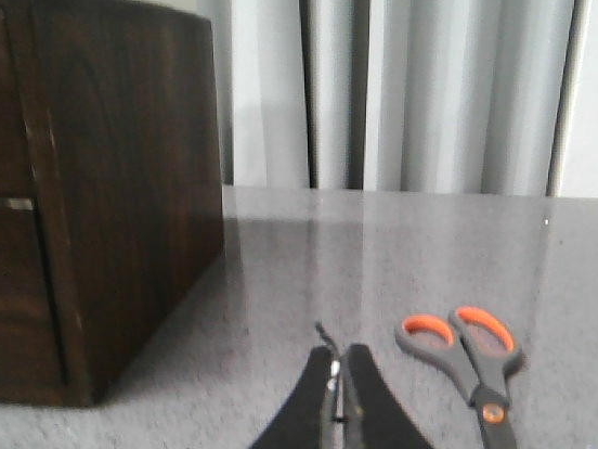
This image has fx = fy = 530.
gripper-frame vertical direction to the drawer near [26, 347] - Down.
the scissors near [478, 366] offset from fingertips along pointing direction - 6.8 in.
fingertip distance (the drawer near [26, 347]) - 9.0 in.
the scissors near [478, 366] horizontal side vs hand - Right.
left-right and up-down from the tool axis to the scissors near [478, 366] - Right by 3.3 in, down by 4.5 in.
